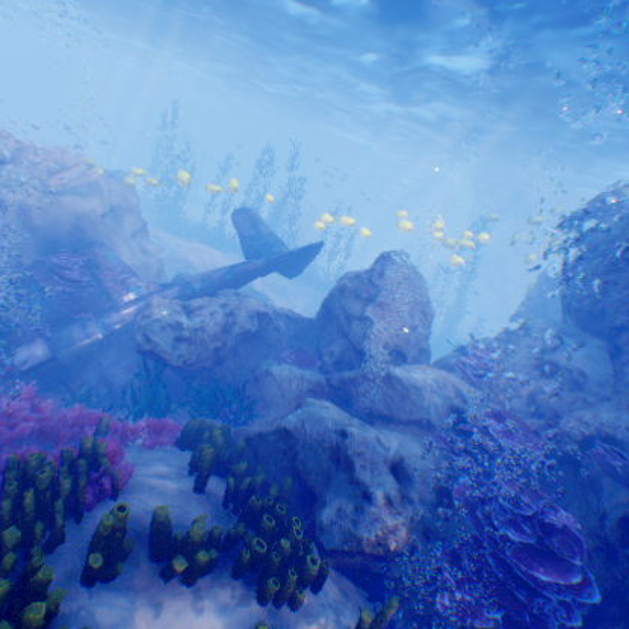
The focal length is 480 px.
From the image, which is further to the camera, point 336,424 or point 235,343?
point 235,343

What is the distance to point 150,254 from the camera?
1578cm

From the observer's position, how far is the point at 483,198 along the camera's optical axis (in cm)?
4121

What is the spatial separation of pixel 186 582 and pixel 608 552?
5262 millimetres

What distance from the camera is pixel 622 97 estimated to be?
17941mm

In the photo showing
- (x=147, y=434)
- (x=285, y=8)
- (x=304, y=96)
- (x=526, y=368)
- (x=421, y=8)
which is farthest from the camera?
(x=304, y=96)

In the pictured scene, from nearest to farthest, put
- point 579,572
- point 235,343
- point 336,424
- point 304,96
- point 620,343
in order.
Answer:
point 579,572
point 336,424
point 620,343
point 235,343
point 304,96

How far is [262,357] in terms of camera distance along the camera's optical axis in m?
12.9

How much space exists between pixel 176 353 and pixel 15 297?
16.5 feet

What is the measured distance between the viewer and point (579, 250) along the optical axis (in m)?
12.1

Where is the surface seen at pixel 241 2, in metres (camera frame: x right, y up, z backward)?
(-3.36, 14.26, -20.47)

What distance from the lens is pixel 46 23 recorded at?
45.2 meters

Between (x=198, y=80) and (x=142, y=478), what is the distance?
53.0 meters

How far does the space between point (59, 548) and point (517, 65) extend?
801 inches

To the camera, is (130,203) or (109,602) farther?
(130,203)

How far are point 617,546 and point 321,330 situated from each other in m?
8.04

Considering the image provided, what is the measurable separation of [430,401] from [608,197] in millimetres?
7137

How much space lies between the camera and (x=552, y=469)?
8.64 metres

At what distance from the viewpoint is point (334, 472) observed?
7324 mm

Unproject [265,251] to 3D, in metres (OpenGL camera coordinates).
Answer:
(-1.70, 2.18, -16.10)

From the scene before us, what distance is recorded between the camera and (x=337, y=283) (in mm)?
12184

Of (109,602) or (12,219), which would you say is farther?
(12,219)

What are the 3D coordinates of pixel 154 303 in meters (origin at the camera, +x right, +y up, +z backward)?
(-3.87, 0.32, -11.48)
